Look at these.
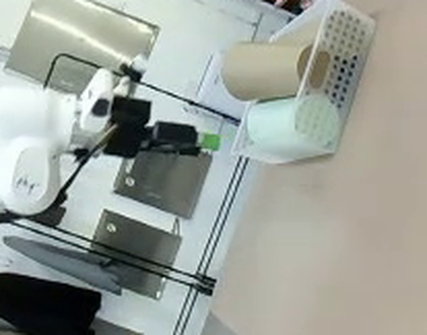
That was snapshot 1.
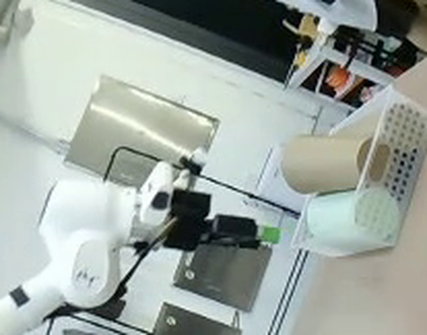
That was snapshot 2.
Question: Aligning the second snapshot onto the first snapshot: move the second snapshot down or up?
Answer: up

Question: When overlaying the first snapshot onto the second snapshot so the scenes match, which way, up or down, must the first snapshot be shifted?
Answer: down

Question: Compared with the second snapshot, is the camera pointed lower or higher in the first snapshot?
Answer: lower

